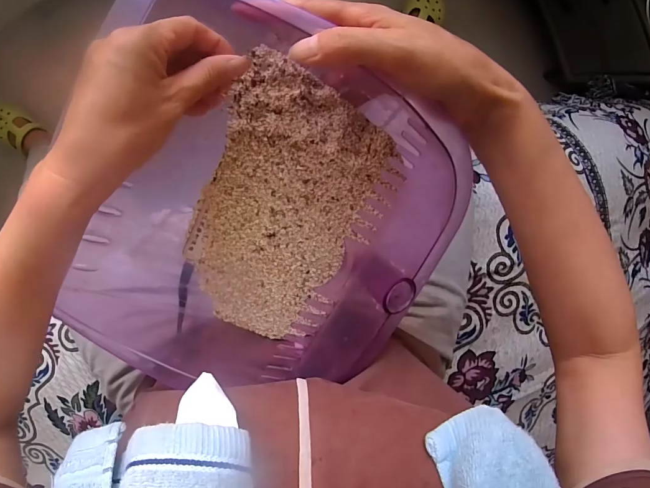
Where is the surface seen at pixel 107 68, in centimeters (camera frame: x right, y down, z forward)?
(-9.3, -8.7, 14.5)

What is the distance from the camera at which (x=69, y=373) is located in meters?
0.425

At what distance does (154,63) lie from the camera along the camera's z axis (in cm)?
16.0

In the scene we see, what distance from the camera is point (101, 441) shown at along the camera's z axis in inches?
6.47

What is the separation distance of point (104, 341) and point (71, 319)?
2.8 centimetres

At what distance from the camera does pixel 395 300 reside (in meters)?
0.265

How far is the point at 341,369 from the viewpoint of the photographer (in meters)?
0.259

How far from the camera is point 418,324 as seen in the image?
381mm

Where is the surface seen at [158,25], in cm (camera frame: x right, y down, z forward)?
(-7.4, -11.5, 15.9)

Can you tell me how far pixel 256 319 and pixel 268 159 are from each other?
0.414ft

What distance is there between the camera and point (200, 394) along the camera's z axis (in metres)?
0.193

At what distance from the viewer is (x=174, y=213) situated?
0.260 meters

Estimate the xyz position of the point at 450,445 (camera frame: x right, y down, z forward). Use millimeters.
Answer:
(68, 94, 165)

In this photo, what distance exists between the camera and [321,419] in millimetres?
189

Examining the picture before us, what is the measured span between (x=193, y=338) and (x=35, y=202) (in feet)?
0.690
